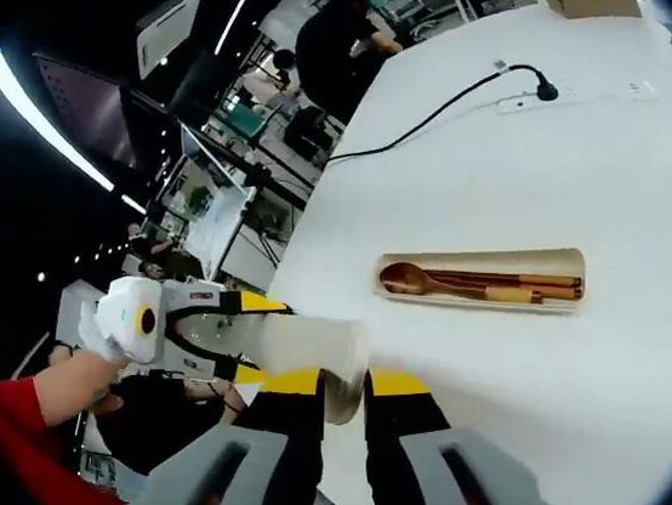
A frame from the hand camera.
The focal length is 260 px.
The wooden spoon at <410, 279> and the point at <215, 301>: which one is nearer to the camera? The point at <215, 301>
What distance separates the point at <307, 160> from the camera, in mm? 2224 millimeters
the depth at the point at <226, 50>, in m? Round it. 3.55 meters
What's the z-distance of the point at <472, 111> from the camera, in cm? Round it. 34 centimeters
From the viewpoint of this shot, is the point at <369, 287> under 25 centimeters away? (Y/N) N
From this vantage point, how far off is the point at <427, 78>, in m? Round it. 0.50 meters
